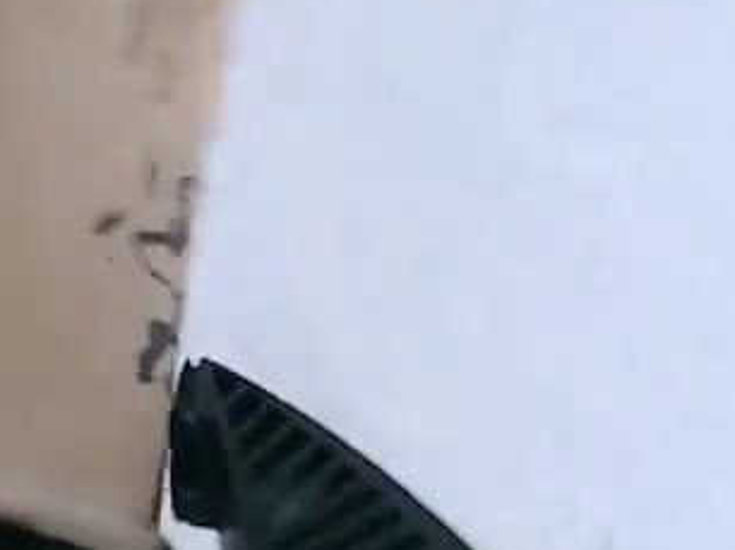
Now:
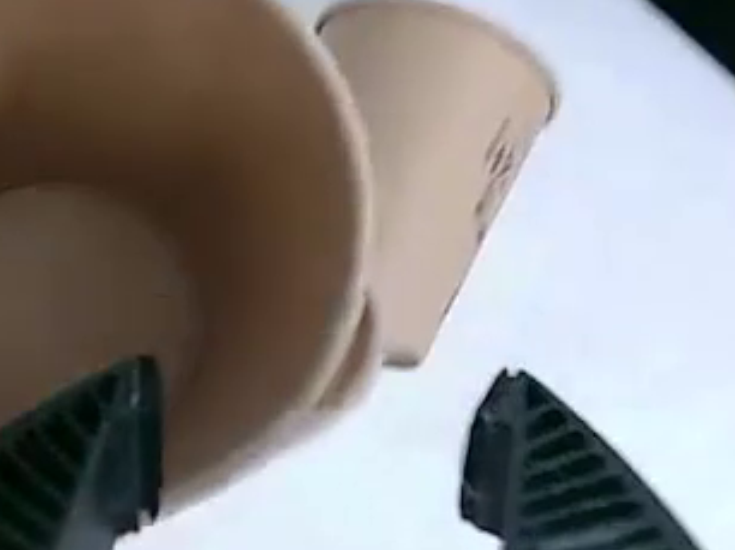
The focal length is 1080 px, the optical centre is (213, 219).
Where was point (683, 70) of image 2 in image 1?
out of view
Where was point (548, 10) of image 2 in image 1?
out of view
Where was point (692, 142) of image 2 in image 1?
out of view
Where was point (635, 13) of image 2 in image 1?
out of view
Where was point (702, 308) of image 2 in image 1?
out of view
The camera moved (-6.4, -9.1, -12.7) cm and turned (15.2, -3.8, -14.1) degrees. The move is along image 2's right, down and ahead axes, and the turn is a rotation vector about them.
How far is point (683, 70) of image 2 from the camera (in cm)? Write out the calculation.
Same point in image 1: out of view, so can't triangulate
Estimated depth ≈ 41.3 cm
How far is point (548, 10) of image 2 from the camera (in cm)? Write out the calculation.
Same point in image 1: out of view, so can't triangulate
Estimated depth ≈ 40.8 cm
